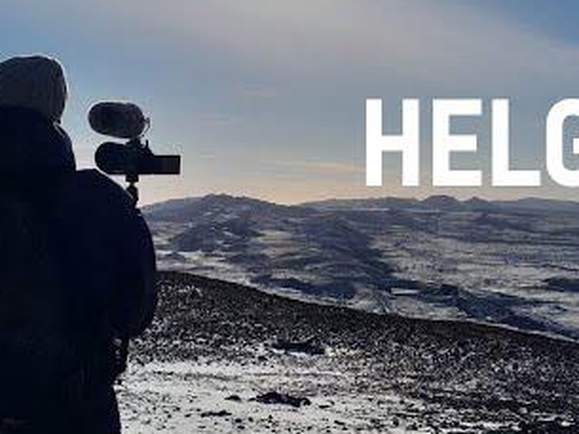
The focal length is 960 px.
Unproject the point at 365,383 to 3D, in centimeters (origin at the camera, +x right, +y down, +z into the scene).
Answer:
(157, 345, 1993)

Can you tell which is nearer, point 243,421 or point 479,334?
point 243,421

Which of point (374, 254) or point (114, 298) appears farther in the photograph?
point (374, 254)

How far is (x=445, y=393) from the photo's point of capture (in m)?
19.4

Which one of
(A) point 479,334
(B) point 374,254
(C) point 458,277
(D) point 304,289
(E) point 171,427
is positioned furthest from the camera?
(B) point 374,254

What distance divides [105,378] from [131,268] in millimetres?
374

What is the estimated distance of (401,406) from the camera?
57.8 feet

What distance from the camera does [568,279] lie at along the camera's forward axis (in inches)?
2338

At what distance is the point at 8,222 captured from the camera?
2.95 m

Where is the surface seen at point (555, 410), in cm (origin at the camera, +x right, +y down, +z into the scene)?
(515, 376, 1844)

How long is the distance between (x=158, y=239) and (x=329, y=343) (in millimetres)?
49491

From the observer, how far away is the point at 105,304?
313 cm

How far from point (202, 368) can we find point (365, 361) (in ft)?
13.5

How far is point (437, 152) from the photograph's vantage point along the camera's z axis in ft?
54.2

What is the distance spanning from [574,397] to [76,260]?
18.5 m

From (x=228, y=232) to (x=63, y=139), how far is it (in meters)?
74.5

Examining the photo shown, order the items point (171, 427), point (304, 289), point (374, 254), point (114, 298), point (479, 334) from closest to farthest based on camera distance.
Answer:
point (114, 298), point (171, 427), point (479, 334), point (304, 289), point (374, 254)

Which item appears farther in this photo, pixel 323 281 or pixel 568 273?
pixel 568 273

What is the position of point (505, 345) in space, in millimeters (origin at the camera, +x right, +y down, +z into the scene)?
(5496, 3285, 24218)

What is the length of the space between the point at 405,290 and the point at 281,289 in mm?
6955

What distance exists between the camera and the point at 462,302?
46.7 m

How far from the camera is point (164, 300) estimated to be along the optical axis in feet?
87.4

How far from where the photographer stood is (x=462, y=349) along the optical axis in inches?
933
